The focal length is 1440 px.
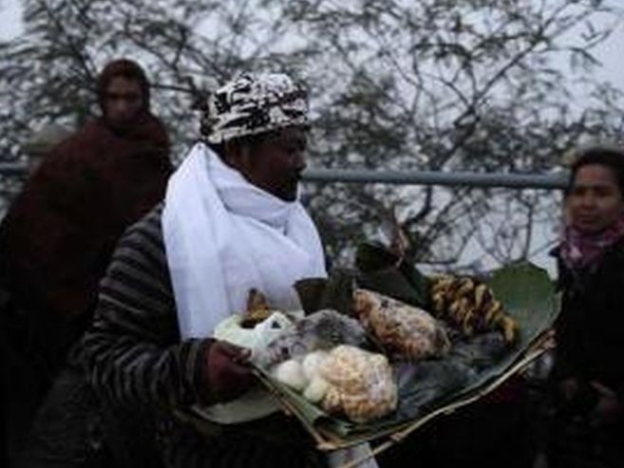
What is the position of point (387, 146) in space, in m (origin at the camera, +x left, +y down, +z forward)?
(-0.28, -0.32, 5.36)

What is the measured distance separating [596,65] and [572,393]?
155cm

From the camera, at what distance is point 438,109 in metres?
5.35

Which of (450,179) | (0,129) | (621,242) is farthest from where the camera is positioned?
(0,129)

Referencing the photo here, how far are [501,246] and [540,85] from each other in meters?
0.76

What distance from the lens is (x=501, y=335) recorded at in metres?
2.64

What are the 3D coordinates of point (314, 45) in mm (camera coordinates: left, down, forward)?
(-11, -716, 5457)

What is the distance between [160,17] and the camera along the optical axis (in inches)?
222

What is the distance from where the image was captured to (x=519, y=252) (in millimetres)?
4809

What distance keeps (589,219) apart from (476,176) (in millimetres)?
652

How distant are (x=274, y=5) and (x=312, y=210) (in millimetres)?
949

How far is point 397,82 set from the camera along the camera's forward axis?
5.40 m

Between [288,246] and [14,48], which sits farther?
[14,48]

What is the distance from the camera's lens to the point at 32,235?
4.67 meters

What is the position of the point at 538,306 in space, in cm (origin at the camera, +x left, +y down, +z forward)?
(-43, 14, 272)

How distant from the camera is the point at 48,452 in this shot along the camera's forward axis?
4067 millimetres

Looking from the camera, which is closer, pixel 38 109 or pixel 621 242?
pixel 621 242

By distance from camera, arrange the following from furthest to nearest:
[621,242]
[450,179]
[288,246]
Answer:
[450,179] → [621,242] → [288,246]

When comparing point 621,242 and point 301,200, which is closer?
point 621,242

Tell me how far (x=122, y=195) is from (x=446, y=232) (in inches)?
44.6

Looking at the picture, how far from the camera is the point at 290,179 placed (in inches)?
114

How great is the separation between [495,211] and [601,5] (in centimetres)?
93

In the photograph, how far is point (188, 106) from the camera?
5.59m
